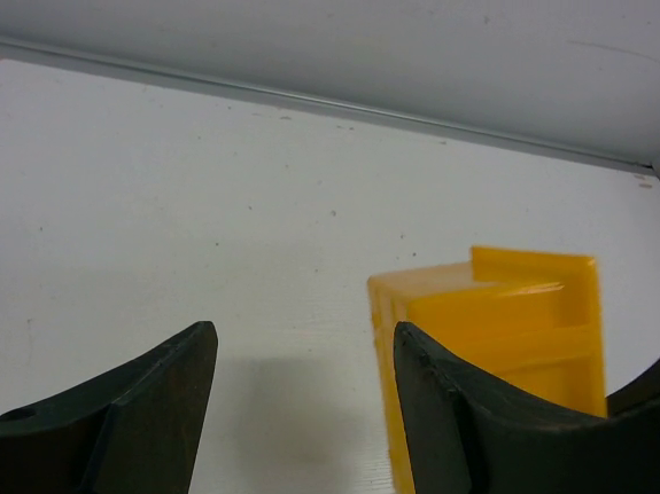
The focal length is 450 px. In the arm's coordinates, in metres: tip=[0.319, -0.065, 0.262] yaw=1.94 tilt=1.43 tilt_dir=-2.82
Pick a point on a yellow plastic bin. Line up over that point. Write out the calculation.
Yellow plastic bin: at (514, 312)
Spot straight below the gripper: (220, 455)
Error right in the picture ≈ 0.082 m
Error up in the picture ≈ 0.016 m
Picture right, in the arm's axes = (cos(yaw), sin(yaw)) = (cos(1.94), sin(1.94)) = (-0.361, 0.933)
Picture up, in the arm's axes = (-sin(yaw), cos(yaw)) = (-0.933, -0.361)
Move = error right × picture right + error up × picture up = 0.082 × (-0.361, 0.933) + 0.016 × (-0.933, -0.361) = (-0.045, 0.071) m
Goal = tip + move = (0.319, -0.065) + (-0.045, 0.071) = (0.274, 0.006) m
Length of the move = √((-0.045)² + 0.071²) = 0.084 m
Lined up already (within 0.02 m)? 0.084 ≥ 0.02, so no
